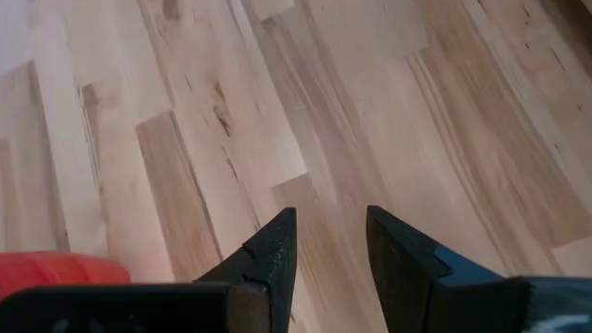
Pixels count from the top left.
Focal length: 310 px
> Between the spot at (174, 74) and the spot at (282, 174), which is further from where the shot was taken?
Farther: the spot at (174, 74)
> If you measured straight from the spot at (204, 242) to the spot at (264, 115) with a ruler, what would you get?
They're about 11.5cm apart.
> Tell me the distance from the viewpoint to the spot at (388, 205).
Estimated at 22.4cm.
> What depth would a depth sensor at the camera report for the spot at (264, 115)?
Depth: 25.7cm.
